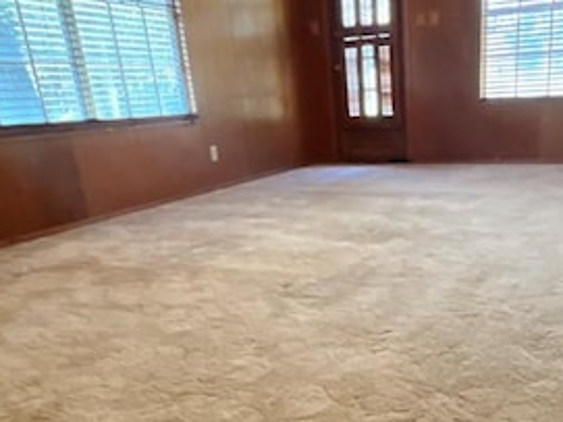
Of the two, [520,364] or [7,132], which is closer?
[520,364]

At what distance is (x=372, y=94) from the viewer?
6335mm

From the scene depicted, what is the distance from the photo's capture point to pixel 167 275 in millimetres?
2700

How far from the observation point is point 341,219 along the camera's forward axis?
11.8ft

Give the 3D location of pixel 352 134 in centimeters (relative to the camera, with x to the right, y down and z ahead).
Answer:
(91, -86, 653)

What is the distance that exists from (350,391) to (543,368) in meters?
0.57

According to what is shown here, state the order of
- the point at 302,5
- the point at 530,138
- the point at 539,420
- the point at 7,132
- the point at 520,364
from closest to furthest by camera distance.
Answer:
the point at 539,420, the point at 520,364, the point at 7,132, the point at 530,138, the point at 302,5

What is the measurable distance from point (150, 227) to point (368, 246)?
166cm

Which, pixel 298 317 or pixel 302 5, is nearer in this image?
pixel 298 317

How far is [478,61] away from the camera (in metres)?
5.63

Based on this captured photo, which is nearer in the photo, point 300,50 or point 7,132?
point 7,132

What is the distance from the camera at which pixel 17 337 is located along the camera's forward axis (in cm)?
210

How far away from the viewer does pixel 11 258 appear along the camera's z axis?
3.36m

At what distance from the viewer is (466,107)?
18.9 feet

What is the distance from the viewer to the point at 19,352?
1.96 meters

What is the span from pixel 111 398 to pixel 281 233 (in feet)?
6.22

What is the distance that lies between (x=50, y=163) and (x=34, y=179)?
164 millimetres

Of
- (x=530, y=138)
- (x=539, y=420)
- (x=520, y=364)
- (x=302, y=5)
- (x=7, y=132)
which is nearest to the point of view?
(x=539, y=420)

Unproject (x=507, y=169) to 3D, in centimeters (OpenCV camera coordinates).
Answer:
(227, -40, 511)

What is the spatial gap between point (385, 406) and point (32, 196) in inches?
126

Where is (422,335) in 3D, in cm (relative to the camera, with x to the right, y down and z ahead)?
(48, 42, 169)

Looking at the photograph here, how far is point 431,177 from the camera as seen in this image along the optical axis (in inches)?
197

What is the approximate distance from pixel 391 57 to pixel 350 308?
473cm
